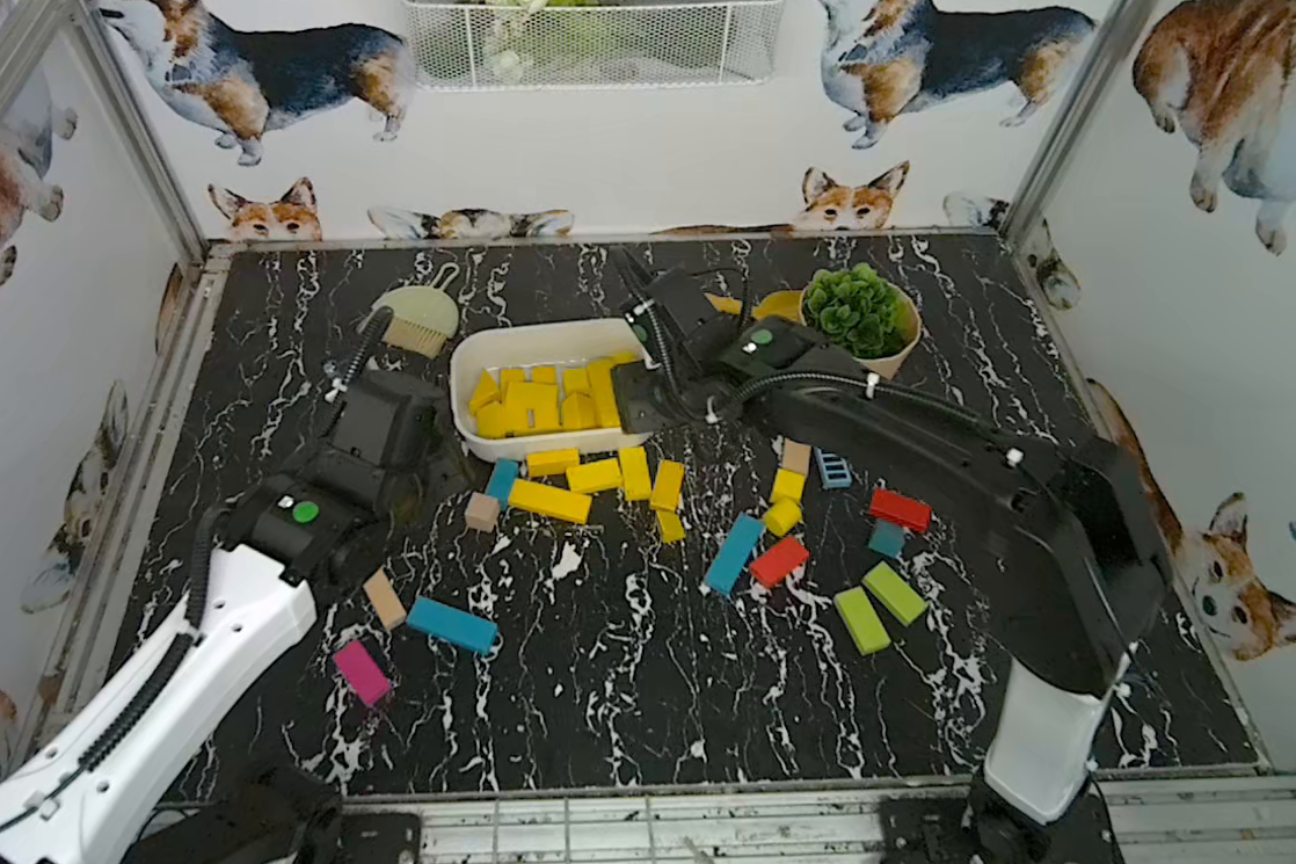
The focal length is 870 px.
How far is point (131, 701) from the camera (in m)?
0.45
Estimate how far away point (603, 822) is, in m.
0.78
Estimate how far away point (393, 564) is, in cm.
93.5
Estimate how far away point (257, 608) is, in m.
0.49
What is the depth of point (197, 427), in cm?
104.8
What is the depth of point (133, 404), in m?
1.10
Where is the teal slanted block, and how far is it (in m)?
(732, 552), 0.929 m
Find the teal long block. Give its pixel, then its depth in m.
(459, 626), 0.880 m
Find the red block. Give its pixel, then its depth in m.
(773, 567), 0.925 m
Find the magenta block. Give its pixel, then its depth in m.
(354, 661), 0.861 m
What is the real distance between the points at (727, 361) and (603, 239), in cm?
63.2
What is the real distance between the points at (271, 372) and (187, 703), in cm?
69.0
